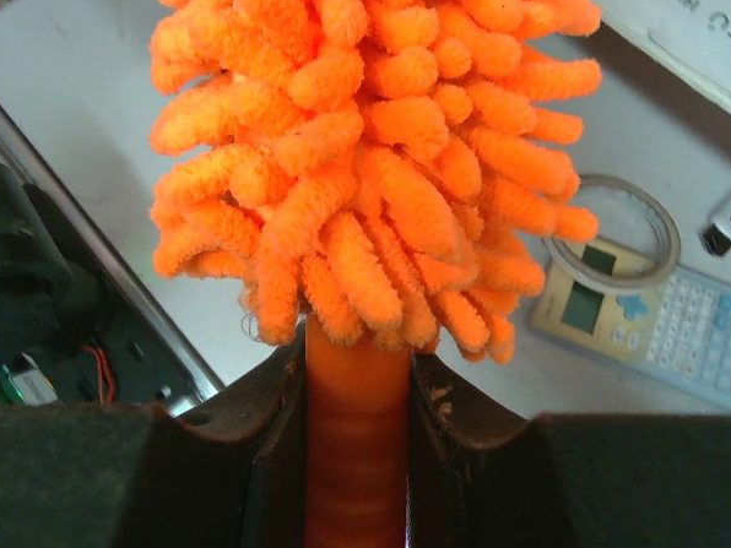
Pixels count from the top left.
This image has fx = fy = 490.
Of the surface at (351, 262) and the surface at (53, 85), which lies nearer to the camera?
The surface at (351, 262)
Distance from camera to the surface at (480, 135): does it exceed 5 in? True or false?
False
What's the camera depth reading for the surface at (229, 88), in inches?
~3.3 in
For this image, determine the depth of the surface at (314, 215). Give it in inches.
~3.2 in
